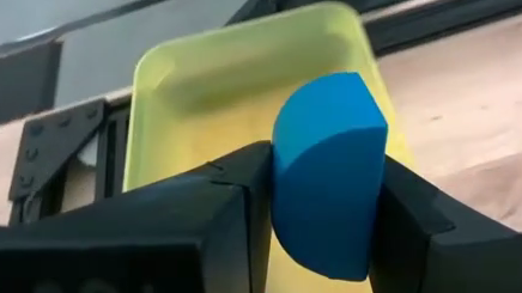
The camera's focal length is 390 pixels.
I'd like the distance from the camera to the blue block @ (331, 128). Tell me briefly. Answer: The blue block @ (331, 128) has a depth from the camera of 7.7 cm.
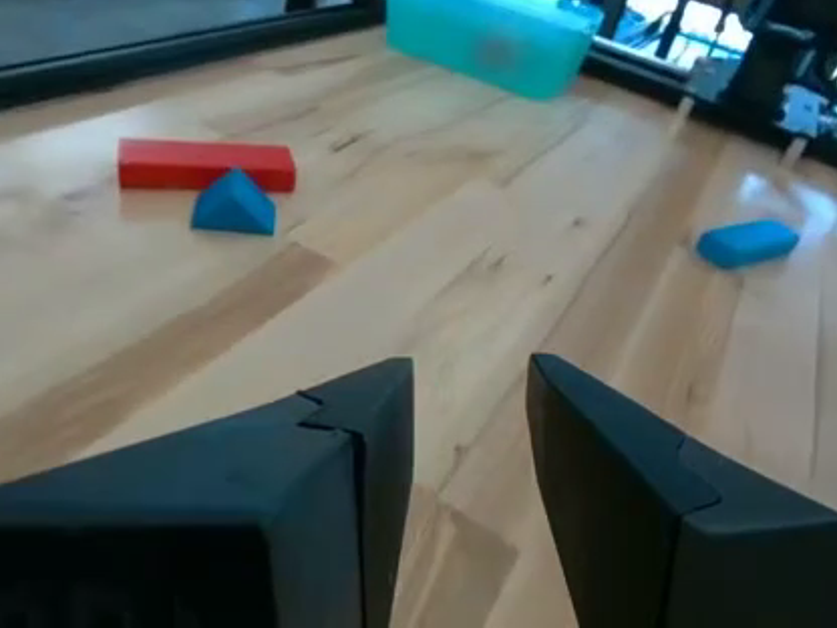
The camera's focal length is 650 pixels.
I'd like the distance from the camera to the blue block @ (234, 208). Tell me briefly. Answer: The blue block @ (234, 208) has a depth from the camera of 32.1 cm.
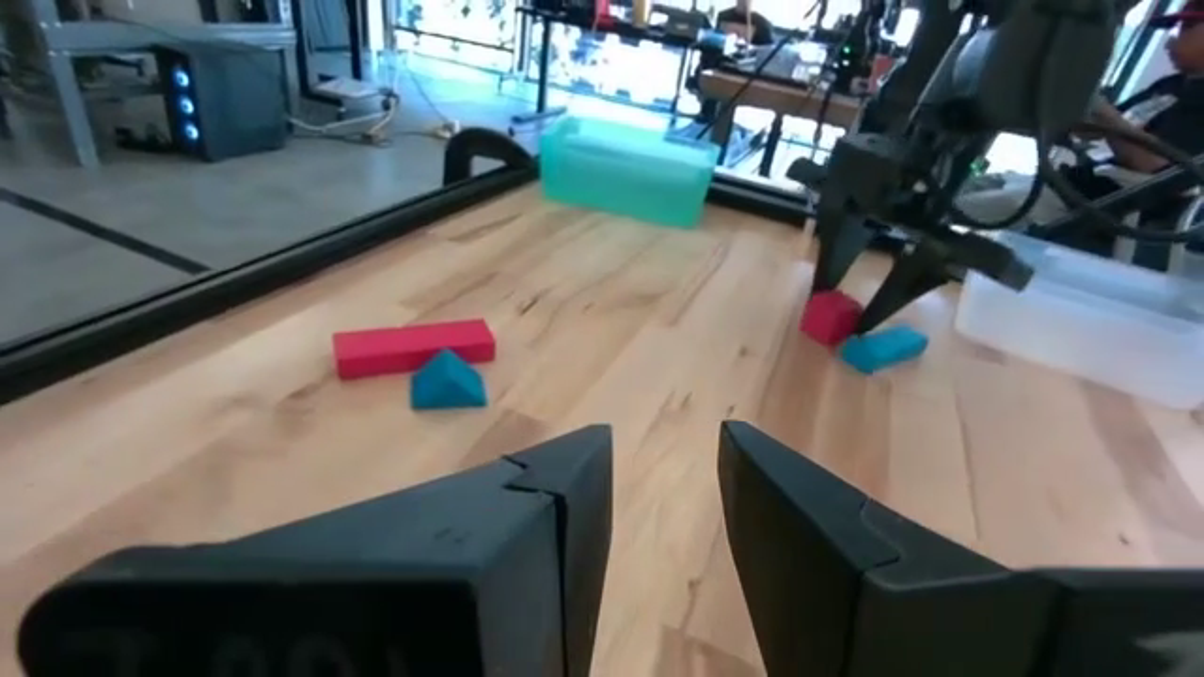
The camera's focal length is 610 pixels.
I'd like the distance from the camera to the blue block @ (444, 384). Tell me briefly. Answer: The blue block @ (444, 384) has a depth from the camera of 33.2 cm.
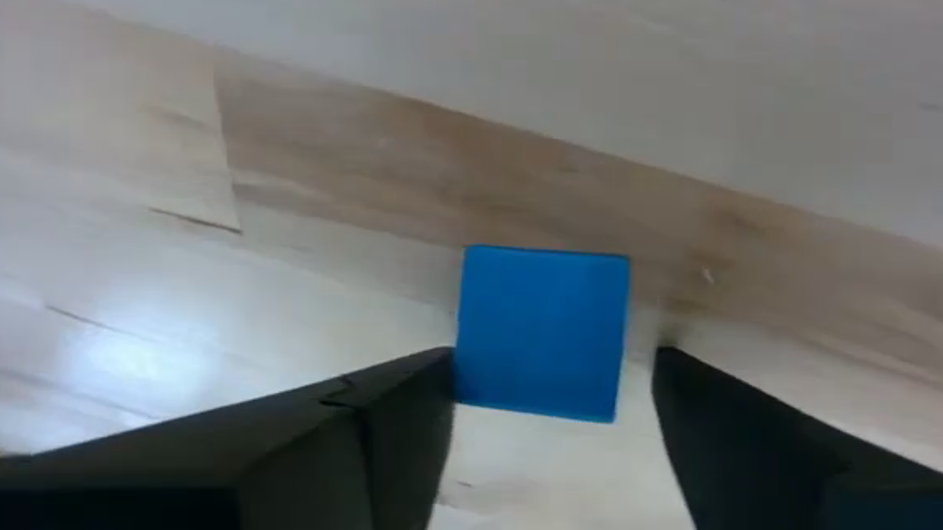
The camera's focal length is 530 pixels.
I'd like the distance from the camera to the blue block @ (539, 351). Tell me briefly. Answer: The blue block @ (539, 351) has a depth from the camera of 9.6 cm.
